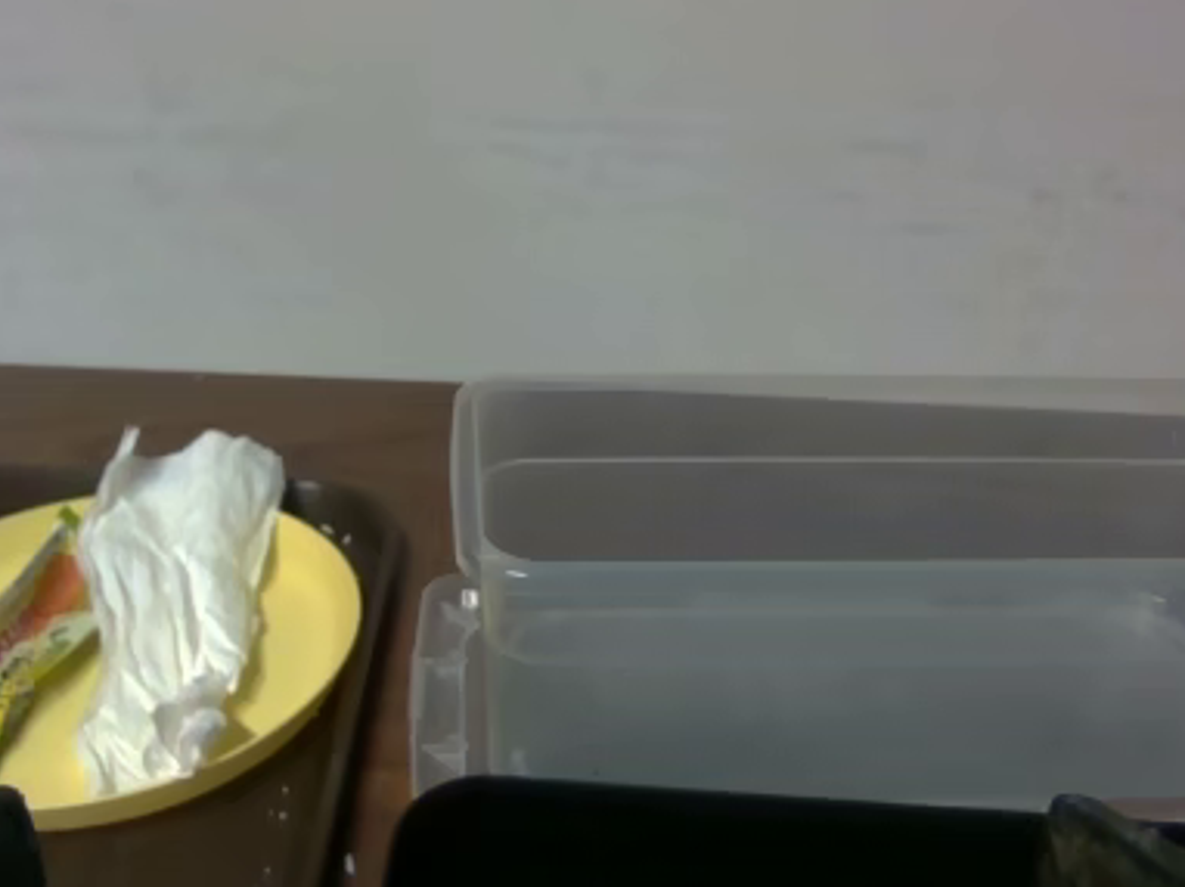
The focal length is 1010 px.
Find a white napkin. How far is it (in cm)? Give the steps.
Pixel: (181, 519)
Edge pixels: (93, 601), (255, 629)
Apparent span = √((255 - 93)² + (629 - 601)²) = 164 px
True span ≈ 6.2 cm
Distance from the camera = focal length × true span / apparent span = 1010 × 6.2 / 164 = 38.2 cm
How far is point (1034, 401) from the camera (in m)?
0.406
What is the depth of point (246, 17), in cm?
52.6
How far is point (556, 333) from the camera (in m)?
0.607
